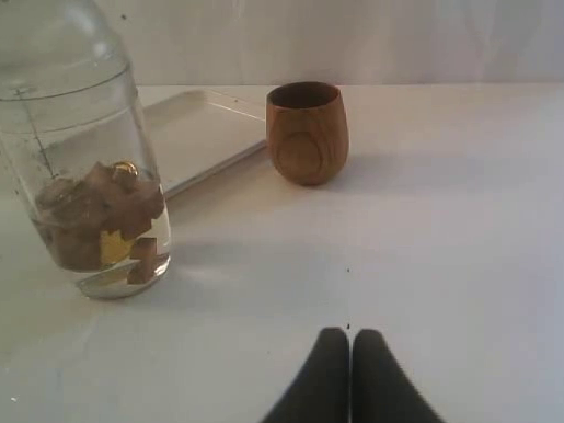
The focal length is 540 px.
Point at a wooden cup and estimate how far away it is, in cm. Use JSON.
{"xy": [306, 115], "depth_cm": 47.1}
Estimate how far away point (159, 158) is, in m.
0.57
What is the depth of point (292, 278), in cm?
40.6
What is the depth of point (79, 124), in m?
0.31
